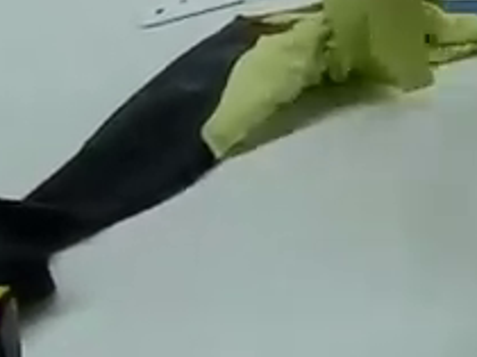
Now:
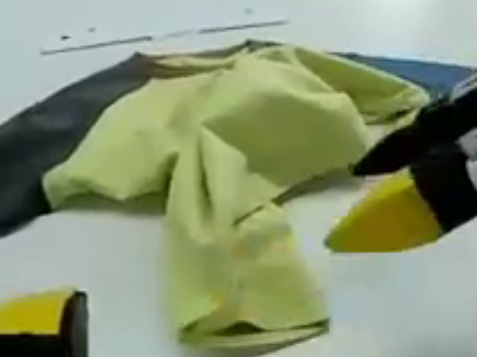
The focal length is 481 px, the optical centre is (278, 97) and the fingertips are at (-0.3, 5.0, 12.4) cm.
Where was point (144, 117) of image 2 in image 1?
[267, 70]
